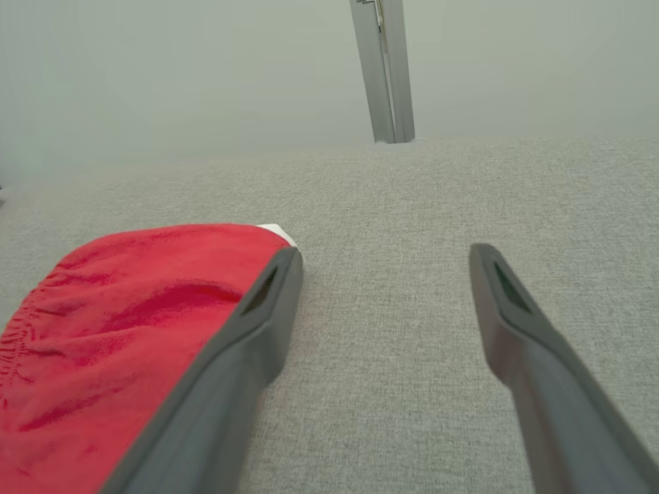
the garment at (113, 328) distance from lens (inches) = 8
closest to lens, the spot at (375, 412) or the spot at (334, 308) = spot at (375, 412)
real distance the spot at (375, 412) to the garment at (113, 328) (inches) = 5
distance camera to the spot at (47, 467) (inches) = 7
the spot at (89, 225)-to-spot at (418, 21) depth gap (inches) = 8
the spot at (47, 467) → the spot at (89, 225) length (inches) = 11
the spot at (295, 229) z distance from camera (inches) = 13
